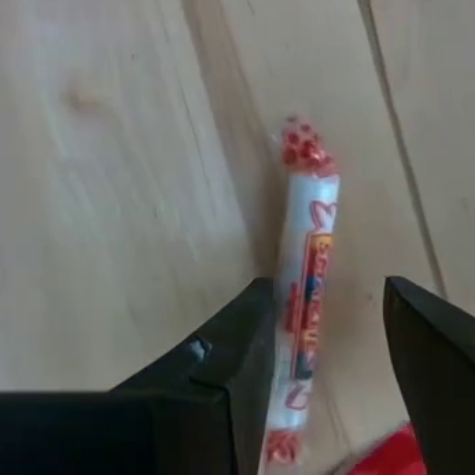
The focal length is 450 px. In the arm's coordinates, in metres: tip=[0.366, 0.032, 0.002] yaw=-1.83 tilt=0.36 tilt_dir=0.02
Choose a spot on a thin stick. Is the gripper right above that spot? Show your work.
Thin stick: pixel (308, 277)
Where the gripper would land: (341, 296)
Error right in the picture ~ -0.009 m
Error up in the picture ~ 0.006 m
Picture right, in the arm's axes = (cos(yaw), sin(yaw)) = (cos(-1.83), sin(-1.83)) = (-0.256, -0.967)
Picture up, in the arm's axes = (-sin(yaw), cos(yaw)) = (0.967, -0.256)
Move = error right * picture right + error up * picture up = -0.009 * (-0.256, -0.967) + 0.006 * (0.967, -0.256) = (0.008, 0.007) m
New position = tip + move = (0.366, 0.032) + (0.008, 0.007) = (0.374, 0.039) m
Length of the move = sqrt(0.008**2 + 0.007**2) = 0.011 m
Lined up (within 0.02 m)? 0.011 < 0.02, so yes
